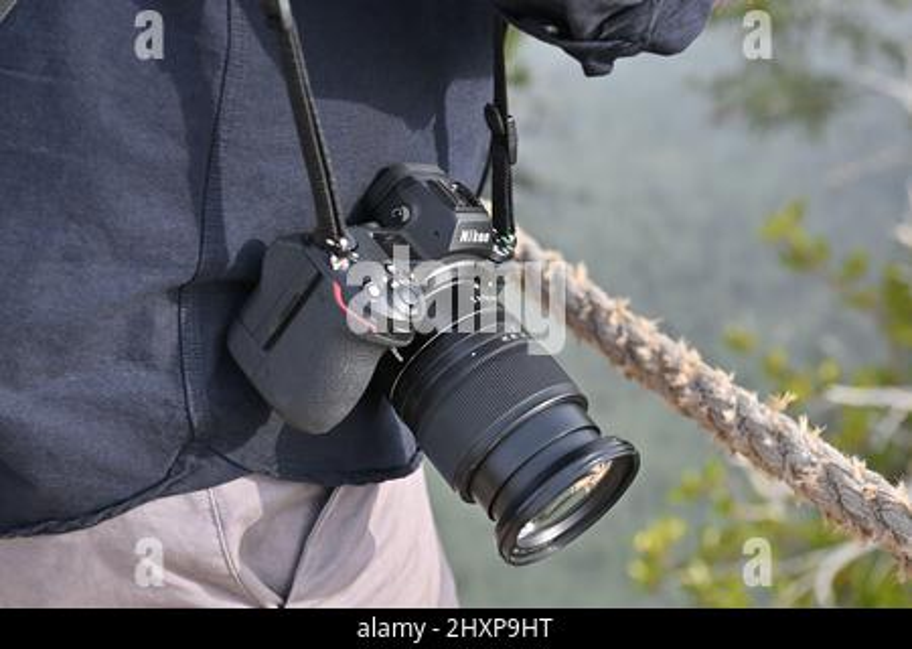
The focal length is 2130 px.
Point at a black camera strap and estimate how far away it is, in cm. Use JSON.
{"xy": [501, 151], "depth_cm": 104.5}
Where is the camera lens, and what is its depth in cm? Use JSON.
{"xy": [511, 435], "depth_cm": 98.0}
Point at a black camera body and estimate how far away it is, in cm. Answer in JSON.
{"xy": [327, 295], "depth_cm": 96.1}
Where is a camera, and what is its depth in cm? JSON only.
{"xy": [432, 359], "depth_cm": 99.8}
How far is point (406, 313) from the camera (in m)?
0.962
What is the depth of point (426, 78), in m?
1.014
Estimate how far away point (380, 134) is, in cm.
100.7
